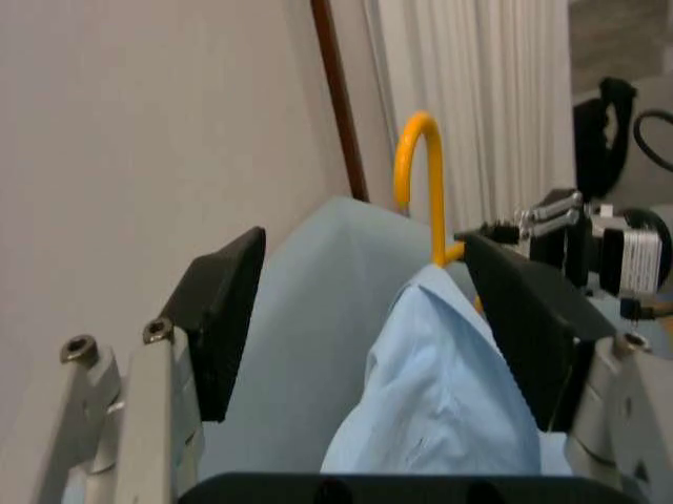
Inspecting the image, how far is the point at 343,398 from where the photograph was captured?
0.818 metres

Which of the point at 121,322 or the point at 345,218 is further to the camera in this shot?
the point at 345,218

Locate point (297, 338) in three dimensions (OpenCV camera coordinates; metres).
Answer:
(-0.074, 0.128, 0.694)

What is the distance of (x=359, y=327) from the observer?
877 mm

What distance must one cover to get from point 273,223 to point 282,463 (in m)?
0.385

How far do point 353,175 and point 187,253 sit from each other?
0.470m

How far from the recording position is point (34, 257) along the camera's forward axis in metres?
0.429

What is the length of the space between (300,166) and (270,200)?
0.127 metres

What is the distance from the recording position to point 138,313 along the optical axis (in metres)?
0.540

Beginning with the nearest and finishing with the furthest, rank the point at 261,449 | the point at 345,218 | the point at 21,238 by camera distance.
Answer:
the point at 21,238 → the point at 261,449 → the point at 345,218

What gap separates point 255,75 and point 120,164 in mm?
332

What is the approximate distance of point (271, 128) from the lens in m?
0.783

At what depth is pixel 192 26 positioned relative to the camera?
0.606m

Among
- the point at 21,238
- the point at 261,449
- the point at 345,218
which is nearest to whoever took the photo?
the point at 21,238

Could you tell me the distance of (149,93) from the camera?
546mm

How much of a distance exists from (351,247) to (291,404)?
1.059 feet

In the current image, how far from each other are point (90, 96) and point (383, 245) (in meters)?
0.599

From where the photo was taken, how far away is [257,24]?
738 mm

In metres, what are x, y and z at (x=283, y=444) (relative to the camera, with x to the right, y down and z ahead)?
(-0.096, 0.273, 0.651)

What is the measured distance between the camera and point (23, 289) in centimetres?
42.1

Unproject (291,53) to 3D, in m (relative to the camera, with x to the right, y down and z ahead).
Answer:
(-0.103, -0.374, 0.836)

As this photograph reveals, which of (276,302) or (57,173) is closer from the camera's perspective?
(57,173)

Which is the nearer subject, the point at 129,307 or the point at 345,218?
the point at 129,307
